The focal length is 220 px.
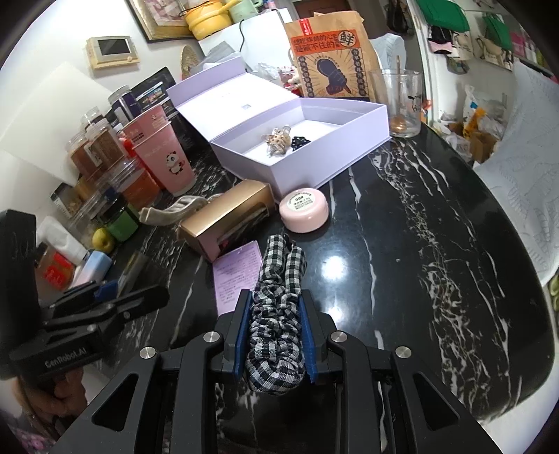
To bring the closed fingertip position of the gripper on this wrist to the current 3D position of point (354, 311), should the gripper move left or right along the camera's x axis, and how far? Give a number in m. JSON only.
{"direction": "right", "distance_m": 0.058}

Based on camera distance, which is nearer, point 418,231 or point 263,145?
point 418,231

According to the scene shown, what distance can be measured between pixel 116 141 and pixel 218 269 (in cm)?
37.9

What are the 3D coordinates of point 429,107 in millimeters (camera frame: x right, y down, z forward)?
(1395, -1192, 1300)

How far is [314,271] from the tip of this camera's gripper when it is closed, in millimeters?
63

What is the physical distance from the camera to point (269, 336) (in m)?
0.089

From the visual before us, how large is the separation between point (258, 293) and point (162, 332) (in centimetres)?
15.1

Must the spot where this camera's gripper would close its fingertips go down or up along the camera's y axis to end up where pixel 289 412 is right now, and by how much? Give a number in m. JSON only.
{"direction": "down", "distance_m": 0.082}

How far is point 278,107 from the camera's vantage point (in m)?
0.389

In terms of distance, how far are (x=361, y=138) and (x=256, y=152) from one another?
0.201m

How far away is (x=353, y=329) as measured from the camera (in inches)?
5.45

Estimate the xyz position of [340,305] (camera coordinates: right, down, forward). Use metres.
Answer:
(0.050, 0.051, 0.154)

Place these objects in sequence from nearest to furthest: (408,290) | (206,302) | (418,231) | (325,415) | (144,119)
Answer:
(325,415)
(408,290)
(418,231)
(206,302)
(144,119)

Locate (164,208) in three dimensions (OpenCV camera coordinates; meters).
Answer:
(-0.216, -0.059, 0.378)

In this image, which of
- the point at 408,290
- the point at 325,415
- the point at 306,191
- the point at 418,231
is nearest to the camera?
the point at 325,415

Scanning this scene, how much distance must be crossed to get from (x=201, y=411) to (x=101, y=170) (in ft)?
1.589

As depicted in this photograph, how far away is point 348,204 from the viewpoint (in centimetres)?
22.2

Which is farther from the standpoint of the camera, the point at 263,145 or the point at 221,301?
the point at 263,145

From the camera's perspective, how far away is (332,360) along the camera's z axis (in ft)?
0.228

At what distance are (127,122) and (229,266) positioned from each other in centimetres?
42.2

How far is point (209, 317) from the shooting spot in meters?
0.185

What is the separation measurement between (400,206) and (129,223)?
0.436m

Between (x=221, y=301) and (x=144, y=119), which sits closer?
(x=221, y=301)

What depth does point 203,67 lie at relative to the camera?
567mm

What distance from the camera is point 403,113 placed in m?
0.244

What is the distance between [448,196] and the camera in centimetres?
17.8

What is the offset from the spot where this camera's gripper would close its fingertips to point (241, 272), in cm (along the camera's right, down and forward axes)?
(-3.1, -0.7, 5.8)
